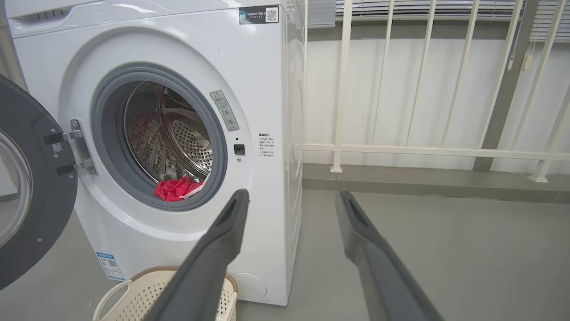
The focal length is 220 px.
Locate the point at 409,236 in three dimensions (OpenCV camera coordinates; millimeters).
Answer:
(534, 251, 915)

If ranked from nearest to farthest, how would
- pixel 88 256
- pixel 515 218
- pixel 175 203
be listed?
pixel 175 203 → pixel 88 256 → pixel 515 218

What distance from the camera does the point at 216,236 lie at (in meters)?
0.080

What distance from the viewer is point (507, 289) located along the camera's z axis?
2.131 ft

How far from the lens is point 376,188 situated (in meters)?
1.280

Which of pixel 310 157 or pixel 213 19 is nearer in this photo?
pixel 213 19

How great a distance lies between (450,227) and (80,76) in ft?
4.517

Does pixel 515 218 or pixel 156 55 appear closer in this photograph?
pixel 156 55

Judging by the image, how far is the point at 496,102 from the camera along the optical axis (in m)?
1.131

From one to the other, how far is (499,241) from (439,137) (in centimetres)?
67.6

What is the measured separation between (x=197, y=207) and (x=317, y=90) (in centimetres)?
109.6

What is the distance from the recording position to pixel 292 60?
0.469 meters

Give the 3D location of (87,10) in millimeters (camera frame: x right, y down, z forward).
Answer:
(-370, -316, 389)

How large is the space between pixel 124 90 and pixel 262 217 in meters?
0.438

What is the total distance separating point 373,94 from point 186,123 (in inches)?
41.91

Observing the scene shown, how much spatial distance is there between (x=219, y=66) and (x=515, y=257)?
3.832 ft

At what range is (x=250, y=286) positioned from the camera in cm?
60.1

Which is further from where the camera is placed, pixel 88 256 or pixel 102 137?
pixel 88 256

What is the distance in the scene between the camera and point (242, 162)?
478 mm

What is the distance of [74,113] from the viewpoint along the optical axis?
1.648ft

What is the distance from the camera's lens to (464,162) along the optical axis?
1.383 metres

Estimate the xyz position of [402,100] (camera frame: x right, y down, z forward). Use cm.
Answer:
(70.7, -45.8, 127.9)

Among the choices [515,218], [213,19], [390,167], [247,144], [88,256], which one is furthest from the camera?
[390,167]
